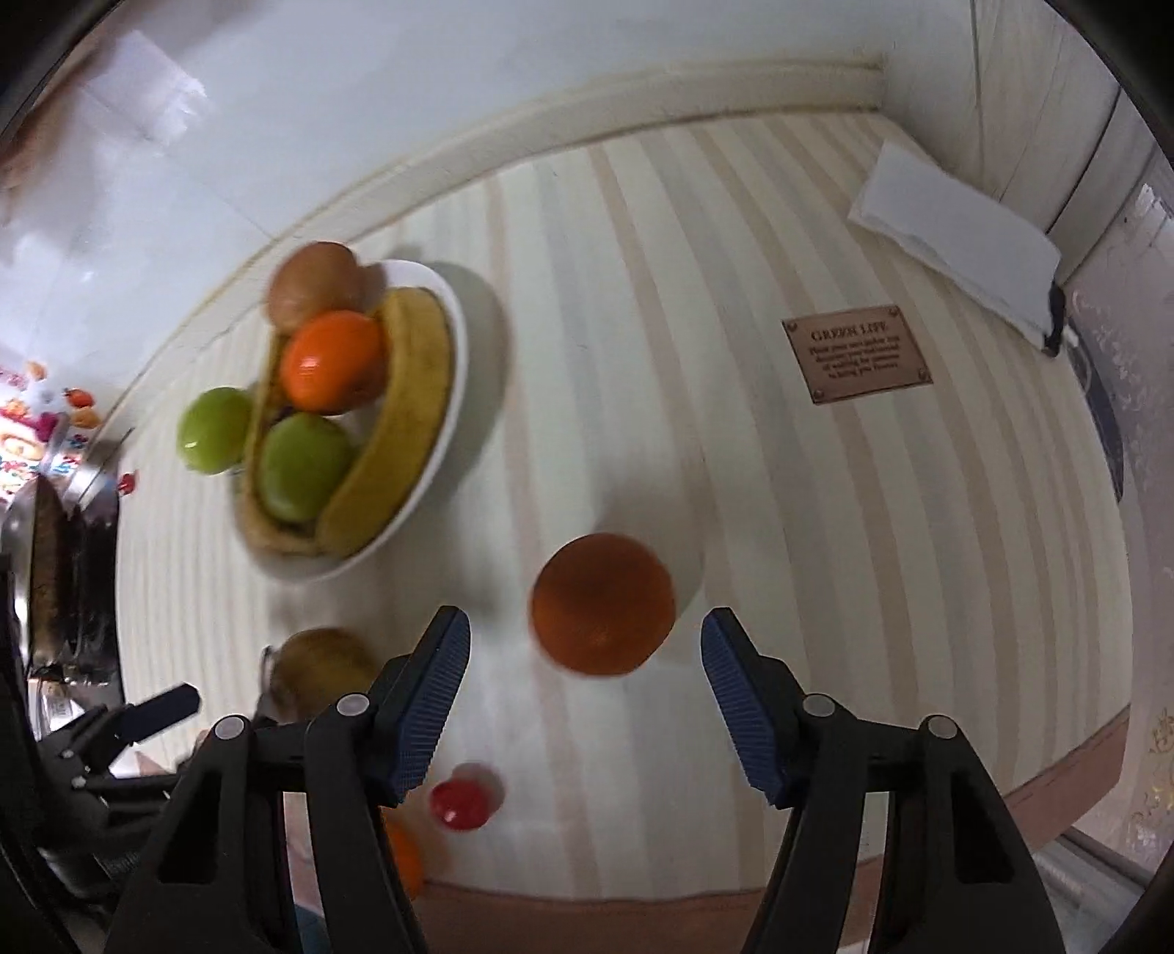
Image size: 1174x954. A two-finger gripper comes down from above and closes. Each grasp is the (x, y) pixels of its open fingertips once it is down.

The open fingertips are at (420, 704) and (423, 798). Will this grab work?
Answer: No

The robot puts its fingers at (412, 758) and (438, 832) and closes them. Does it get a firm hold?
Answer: No

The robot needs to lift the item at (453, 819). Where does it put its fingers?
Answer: [[435, 762], [501, 835]]

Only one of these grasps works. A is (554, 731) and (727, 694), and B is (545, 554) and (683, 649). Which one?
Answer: B

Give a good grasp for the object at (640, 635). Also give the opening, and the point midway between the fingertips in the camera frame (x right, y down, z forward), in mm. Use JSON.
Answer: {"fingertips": [[602, 514], [619, 695]], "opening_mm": 75, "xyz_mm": [11, 43, 178]}

